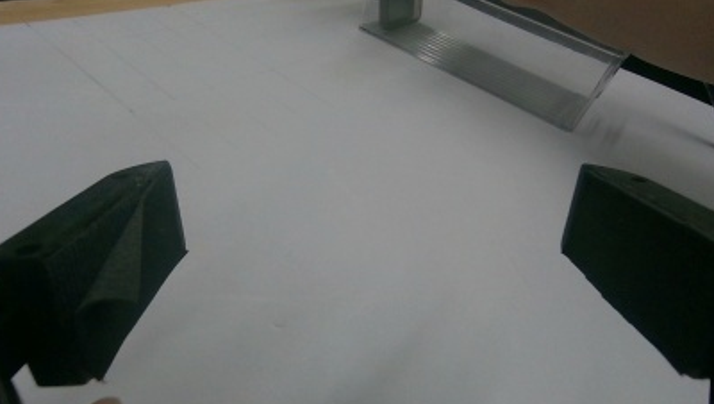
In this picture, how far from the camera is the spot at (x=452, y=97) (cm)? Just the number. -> 35.9
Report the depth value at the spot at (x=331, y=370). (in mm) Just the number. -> 156
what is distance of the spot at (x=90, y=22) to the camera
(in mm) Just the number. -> 323
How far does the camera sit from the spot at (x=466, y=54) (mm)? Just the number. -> 416
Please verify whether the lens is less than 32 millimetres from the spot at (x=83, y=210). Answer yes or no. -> no
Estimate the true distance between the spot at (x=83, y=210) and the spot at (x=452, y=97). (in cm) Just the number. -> 34.0
